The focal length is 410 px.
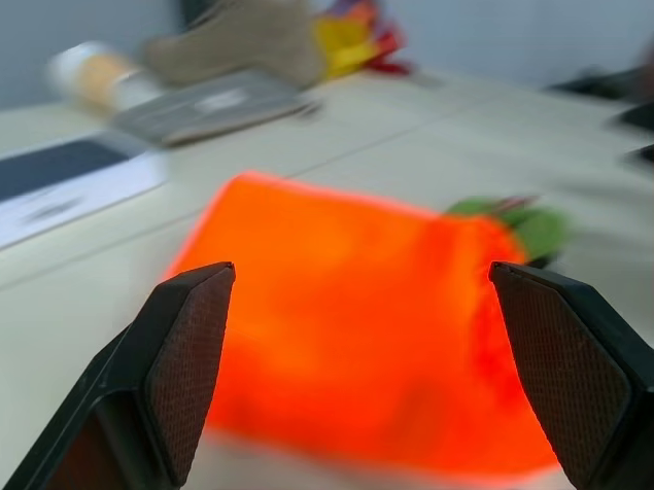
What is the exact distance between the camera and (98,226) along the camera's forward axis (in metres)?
0.29

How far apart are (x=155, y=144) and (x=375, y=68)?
0.45 m

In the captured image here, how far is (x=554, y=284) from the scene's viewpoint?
0.259ft

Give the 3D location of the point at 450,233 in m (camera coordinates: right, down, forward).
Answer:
(0.063, -0.006, 0.207)

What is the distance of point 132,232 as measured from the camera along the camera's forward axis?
0.919 ft

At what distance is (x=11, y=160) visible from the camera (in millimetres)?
315

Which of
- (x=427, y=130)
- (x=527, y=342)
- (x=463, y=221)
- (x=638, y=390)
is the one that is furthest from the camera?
(x=427, y=130)

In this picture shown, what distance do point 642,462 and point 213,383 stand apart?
0.07 metres

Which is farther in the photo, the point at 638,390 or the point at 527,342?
the point at 527,342

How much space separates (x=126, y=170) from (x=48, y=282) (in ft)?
0.40

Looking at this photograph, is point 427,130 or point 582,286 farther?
point 427,130

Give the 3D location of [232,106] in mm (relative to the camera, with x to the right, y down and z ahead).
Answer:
(-110, -161, 469)

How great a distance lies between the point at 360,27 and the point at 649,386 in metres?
0.74

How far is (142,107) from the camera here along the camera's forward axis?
458 millimetres

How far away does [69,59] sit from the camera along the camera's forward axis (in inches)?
19.57

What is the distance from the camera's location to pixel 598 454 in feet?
0.21

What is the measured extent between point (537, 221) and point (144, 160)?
11.65 inches

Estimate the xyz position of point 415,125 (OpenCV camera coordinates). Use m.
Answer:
(0.103, -0.141, 0.476)

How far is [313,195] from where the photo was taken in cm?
25.1

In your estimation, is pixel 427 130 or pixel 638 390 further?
pixel 427 130

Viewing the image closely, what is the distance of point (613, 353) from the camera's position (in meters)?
0.06

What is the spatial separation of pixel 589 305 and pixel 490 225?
0.14 metres

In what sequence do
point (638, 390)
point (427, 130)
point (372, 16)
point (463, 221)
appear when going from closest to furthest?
point (638, 390) < point (463, 221) < point (427, 130) < point (372, 16)
